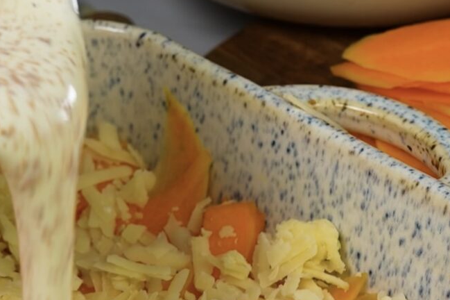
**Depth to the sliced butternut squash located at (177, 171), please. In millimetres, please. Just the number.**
560

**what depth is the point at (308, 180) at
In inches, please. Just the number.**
20.9

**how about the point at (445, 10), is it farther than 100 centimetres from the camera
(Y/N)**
N

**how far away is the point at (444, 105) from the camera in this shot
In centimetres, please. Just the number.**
59.2

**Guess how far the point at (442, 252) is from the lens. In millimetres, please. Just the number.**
496

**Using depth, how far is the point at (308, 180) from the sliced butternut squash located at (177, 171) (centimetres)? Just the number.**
4.9

